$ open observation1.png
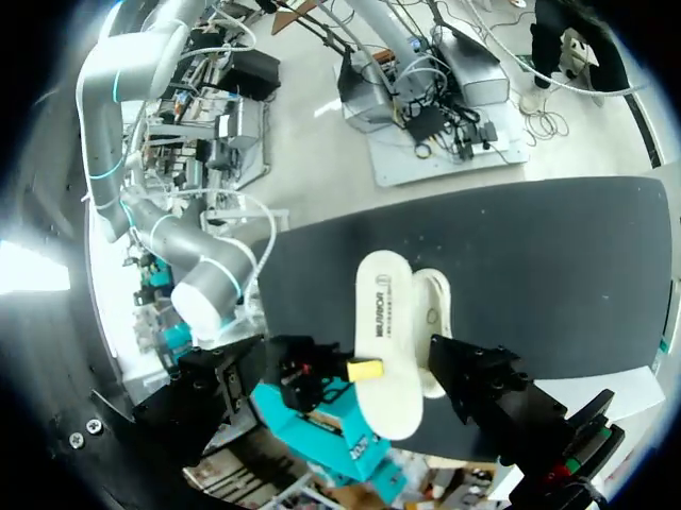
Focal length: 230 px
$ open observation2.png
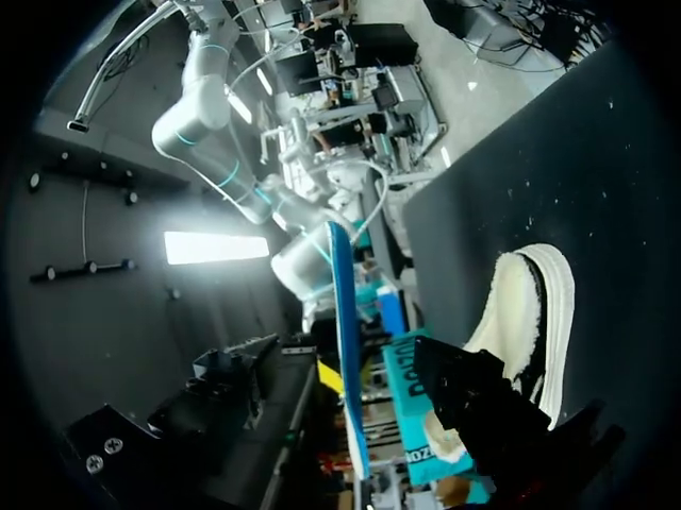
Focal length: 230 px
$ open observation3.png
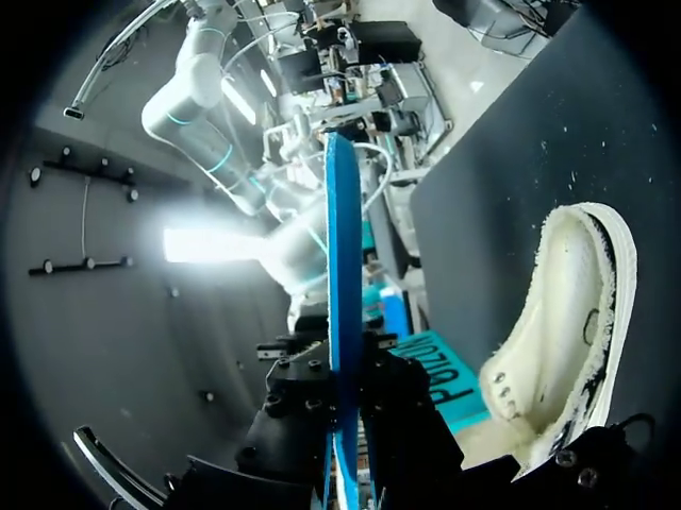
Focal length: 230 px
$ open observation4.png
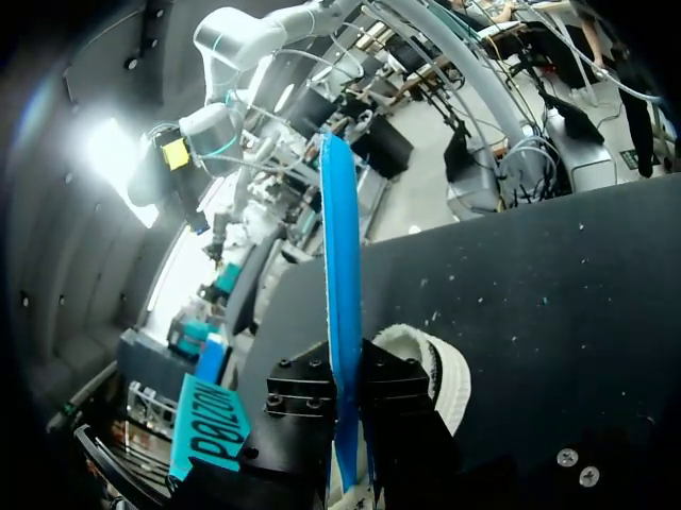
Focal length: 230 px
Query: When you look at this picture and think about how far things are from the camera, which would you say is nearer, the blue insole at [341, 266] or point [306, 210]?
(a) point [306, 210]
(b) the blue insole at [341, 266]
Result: b
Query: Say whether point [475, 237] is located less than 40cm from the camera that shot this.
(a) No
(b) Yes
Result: b
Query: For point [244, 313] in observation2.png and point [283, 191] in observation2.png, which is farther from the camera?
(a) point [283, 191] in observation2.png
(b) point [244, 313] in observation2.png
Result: b
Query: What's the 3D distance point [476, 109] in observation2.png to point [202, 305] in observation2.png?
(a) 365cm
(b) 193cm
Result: a
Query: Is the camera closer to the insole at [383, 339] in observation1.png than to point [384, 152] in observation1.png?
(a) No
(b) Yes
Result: b
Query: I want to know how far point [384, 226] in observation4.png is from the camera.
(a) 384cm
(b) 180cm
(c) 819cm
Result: b
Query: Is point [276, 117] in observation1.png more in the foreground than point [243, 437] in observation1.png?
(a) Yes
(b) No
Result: a
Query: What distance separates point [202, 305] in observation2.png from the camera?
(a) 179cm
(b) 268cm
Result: b
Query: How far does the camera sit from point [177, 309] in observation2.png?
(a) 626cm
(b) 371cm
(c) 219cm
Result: c
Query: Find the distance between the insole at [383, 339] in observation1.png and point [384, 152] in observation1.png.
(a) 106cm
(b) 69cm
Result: a
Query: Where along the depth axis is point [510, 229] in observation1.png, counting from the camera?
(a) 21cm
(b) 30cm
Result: b
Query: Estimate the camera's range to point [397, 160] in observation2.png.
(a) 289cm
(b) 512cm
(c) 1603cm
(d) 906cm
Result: a
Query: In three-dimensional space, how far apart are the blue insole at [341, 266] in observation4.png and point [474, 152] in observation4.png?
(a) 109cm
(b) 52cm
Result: a
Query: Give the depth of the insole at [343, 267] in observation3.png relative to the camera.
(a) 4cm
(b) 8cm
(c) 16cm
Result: b
